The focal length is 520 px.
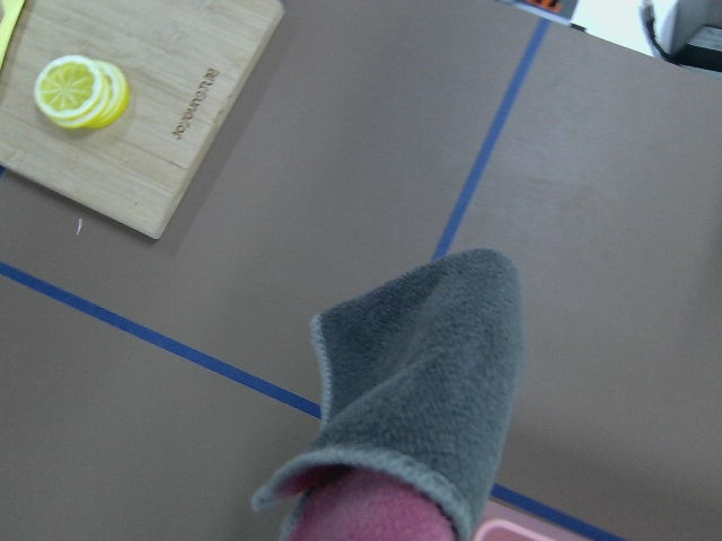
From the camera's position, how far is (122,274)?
450 mm

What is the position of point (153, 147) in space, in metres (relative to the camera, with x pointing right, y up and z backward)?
(-0.181, 0.106, -0.452)

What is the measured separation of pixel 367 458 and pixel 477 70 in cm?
41.5

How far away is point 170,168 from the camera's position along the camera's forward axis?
449mm

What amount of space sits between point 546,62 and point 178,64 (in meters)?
0.329

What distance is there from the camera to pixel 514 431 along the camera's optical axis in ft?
1.371

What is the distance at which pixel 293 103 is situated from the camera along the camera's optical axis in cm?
46.9

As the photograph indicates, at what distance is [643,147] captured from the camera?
45.2cm

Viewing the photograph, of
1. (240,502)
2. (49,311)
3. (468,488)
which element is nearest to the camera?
(468,488)

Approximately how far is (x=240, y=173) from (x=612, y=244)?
0.324 meters

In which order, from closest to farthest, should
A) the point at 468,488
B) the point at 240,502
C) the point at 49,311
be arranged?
the point at 468,488, the point at 240,502, the point at 49,311

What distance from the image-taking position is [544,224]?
1.456 ft

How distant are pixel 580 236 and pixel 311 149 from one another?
0.797ft

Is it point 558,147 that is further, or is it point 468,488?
point 558,147

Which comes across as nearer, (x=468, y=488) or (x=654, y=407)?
(x=468, y=488)

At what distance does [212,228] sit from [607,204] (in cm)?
34.0

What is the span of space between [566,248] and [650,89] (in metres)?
0.165

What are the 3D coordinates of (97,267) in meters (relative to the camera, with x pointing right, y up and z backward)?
(-0.229, 0.001, -0.452)

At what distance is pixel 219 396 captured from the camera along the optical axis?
0.431m

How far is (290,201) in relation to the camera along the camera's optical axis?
455 mm

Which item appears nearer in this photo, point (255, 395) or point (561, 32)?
point (255, 395)

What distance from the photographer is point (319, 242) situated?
1.470 feet

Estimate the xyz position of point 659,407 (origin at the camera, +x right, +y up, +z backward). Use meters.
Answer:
(0.238, -0.111, -0.417)
